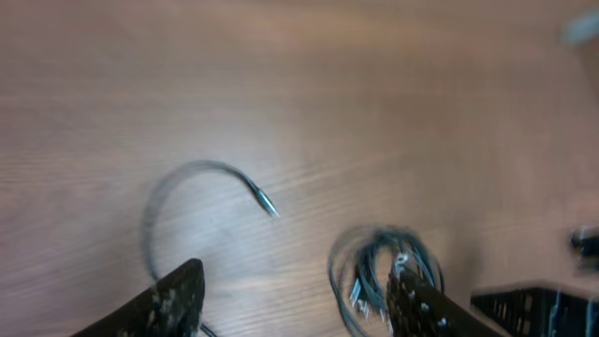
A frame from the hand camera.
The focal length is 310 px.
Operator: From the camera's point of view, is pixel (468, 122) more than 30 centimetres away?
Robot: yes
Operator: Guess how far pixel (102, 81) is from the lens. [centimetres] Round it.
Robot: The camera is 32 centimetres from pixel (102, 81).
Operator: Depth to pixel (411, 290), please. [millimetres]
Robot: 77 millimetres from the camera.
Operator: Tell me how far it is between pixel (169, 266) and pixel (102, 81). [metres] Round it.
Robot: Best guess: 0.21 metres.
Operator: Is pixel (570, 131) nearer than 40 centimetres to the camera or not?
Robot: no
